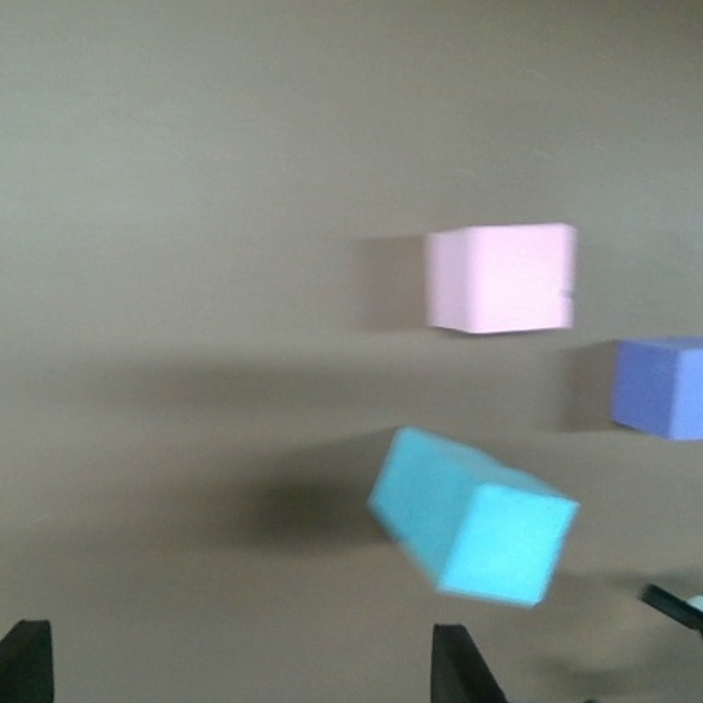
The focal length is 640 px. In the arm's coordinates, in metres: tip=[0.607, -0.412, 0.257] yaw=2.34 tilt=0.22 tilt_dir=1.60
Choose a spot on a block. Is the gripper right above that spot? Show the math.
Block: pixel (481, 524)
Where the gripper would land: (202, 399)
Gap right in the image ≈ 0.132 m
Gap up in the image ≈ -0.042 m
Image right, in the arm's axes = (cos(yaw), sin(yaw)) = (cos(2.34), sin(2.34)) = (-0.696, 0.718)
Image up, in the arm's axes = (-sin(yaw), cos(yaw)) = (-0.718, -0.696)
Move = gap right × image right + gap up × image up = 0.132 × (-0.696, 0.718) + (-0.042) × (-0.718, -0.696) = (-0.062, 0.124) m
Goal = tip + move = (0.607, -0.412) + (-0.062, 0.124) = (0.545, -0.288) m
Length of the move = √((-0.062)² + 0.124²) = 0.139 m
Lined up (within 0.02 m)? 0.139 ≥ 0.02, so no
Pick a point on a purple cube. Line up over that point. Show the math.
Purple cube: pixel (683, 388)
Where the gripper would land: (202, 399)
Gap right in the image ≈ 0.301 m
Gap up in the image ≈ 0.002 m
Image right, in the arm's axes = (cos(yaw), sin(yaw)) = (cos(2.34), sin(2.34)) = (-0.696, 0.718)
Image up, in the arm's axes = (-sin(yaw), cos(yaw)) = (-0.718, -0.696)
Move = gap right × image right + gap up × image up = 0.301 × (-0.696, 0.718) + 0.002 × (-0.718, -0.696) = (-0.211, 0.215) m
Goal = tip + move = (0.607, -0.412) + (-0.211, 0.215) = (0.396, -0.197) m
Length of the move = √((-0.211)² + 0.215²) = 0.301 m
Already lined up (within 0.02 m)? 0.301 ≥ 0.02, so no
